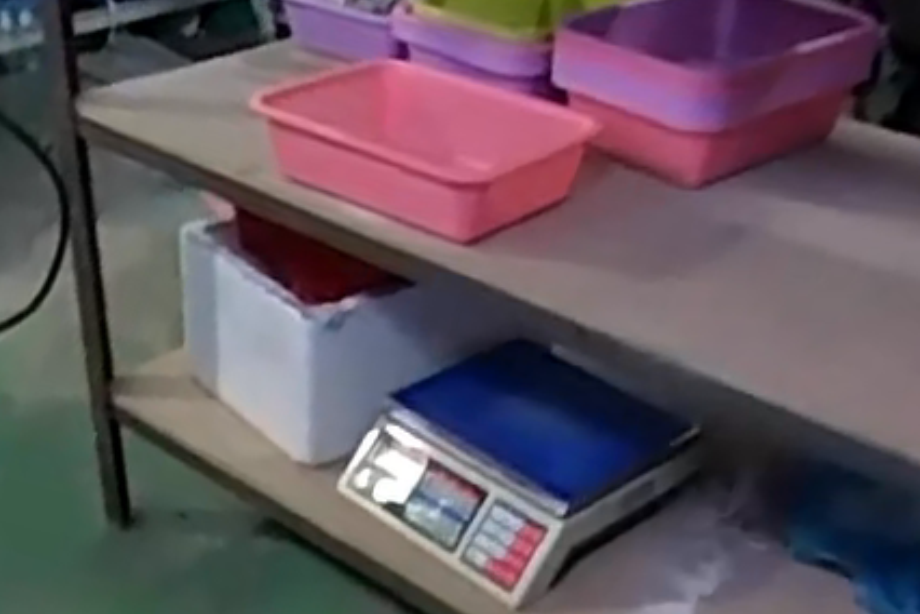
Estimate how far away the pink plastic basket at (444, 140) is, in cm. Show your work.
Edges: (252, 100), (570, 191)
Real span ~ 30.3 cm
Apparent span = sqrt((570 - 252)**2 + (191 - 100)**2) = 331 px
Focal length ~ 1410 px
Distance = focal length * real span / apparent span = 1410 * 30.3 / 331 = 129.1 cm
